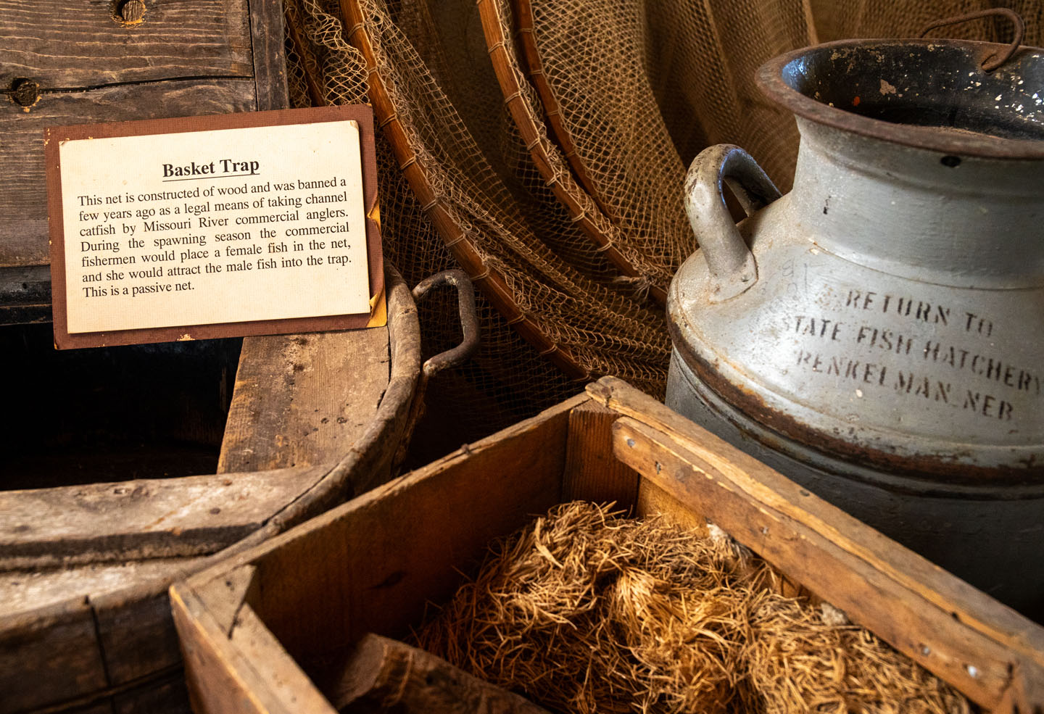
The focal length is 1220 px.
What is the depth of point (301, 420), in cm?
67.4
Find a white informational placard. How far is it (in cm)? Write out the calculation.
Position in the image: (215, 227)
Endpoints: (65, 239), (362, 214)
Apparent span = √((362 - 65)² + (239 - 214)²) = 298 px
Actual span ≈ 17.9 cm
Depth = focal length · actual span / apparent span = 1220 · 17.9 / 298 = 73.3 cm
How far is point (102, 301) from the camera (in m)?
0.729
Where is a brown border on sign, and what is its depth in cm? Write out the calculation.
Position in the image: (201, 126)
Endpoints: (54, 242), (376, 204)
Apparent span = √((376 - 54)² + (242 - 204)²) = 324 px
Actual span ≈ 19.6 cm
Depth = focal length · actual span / apparent span = 1220 · 19.6 / 324 = 73.8 cm
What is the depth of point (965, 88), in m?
0.707
